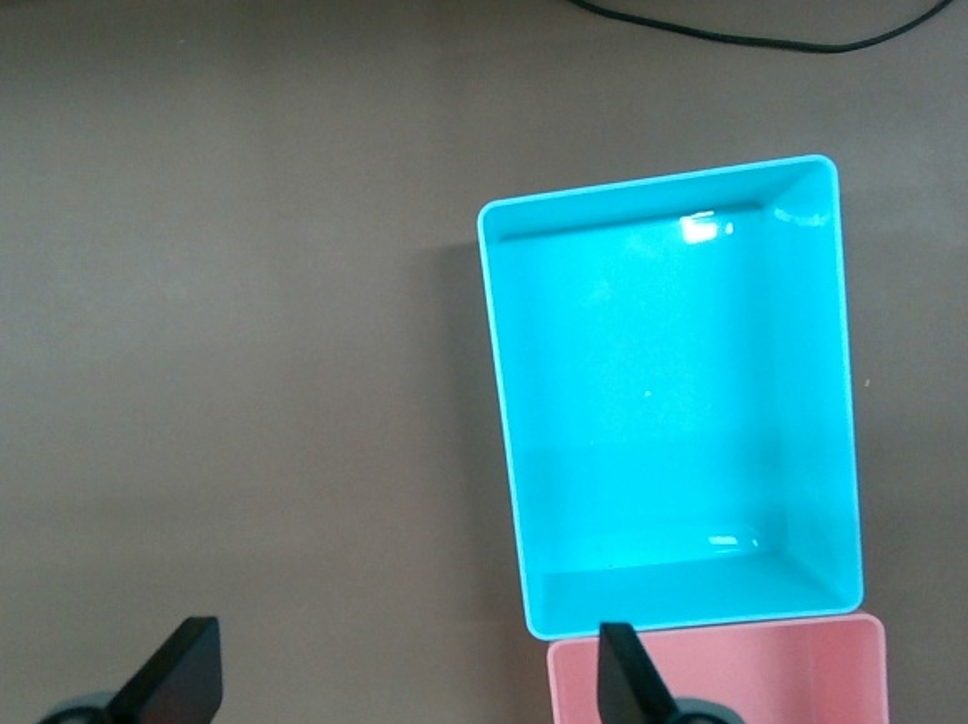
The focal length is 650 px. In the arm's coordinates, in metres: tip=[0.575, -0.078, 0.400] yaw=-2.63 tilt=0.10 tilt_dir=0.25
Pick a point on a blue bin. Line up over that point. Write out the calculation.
Blue bin: at (515, 451)
Going straight down, the gripper lands at: (485, 428)
Gap right in the picture ≈ 0.025 m
Gap up in the picture ≈ -0.008 m
Picture right, in the arm's axes = (cos(yaw), sin(yaw)) = (cos(-2.63), sin(-2.63)) = (-0.872, -0.490)
Picture up, in the arm's axes = (-sin(yaw), cos(yaw)) = (0.490, -0.872)
Move = gap right * picture right + gap up * picture up = 0.025 * (-0.872, -0.490) + (-0.008) * (0.490, -0.872) = (-0.026, -0.005) m
Goal = tip + move = (0.575, -0.078) + (-0.026, -0.005) = (0.549, -0.083) m
Length of the move = sqrt((-0.026)^2 + (-0.005)^2) = 0.026 m
Lined up before moving (within 0.02 m)? 0.026 >= 0.02, so no
